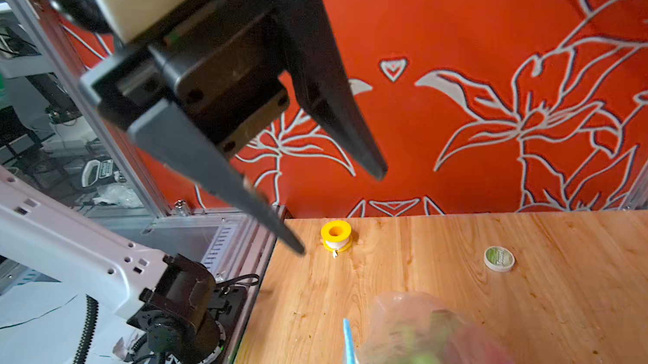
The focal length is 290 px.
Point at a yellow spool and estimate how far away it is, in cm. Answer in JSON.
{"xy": [335, 233], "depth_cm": 57.1}
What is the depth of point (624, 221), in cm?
53.2
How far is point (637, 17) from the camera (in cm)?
41.2
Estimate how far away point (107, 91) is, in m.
0.12
